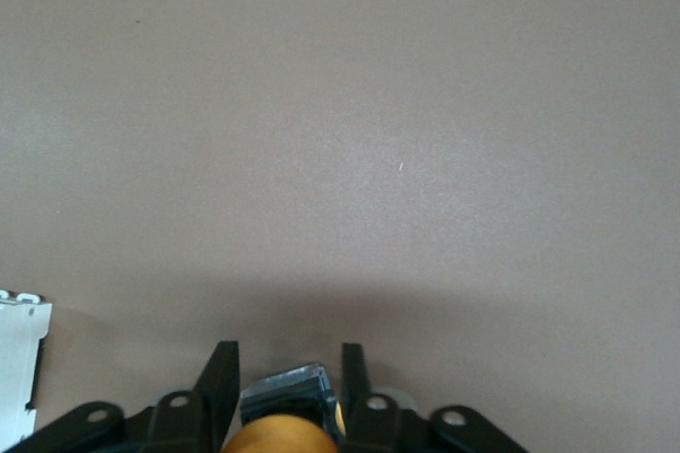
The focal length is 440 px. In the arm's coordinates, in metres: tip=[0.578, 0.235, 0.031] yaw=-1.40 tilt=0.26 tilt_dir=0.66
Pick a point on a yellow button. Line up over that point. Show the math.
Yellow button: pixel (279, 452)
Where the gripper would land: (307, 349)
Offset right in the image ≈ 0.003 m
Offset up in the image ≈ -0.015 m
Image right, in the arm's axes = (cos(yaw), sin(yaw)) = (cos(-1.40), sin(-1.40)) = (0.170, -0.985)
Image up, in the arm's axes = (-sin(yaw), cos(yaw)) = (0.985, 0.170)
Move = offset right × image right + offset up × image up = 0.003 × (0.170, -0.985) + (-0.015) × (0.985, 0.170) = (-0.014, -0.006) m
New position = tip + move = (0.578, 0.235) + (-0.014, -0.006) = (0.564, 0.229) m
Distance to move = √((-0.014)² + (-0.006)²) = 0.015 m
Already lined up (within 0.02 m)? 0.015 < 0.02, so yes
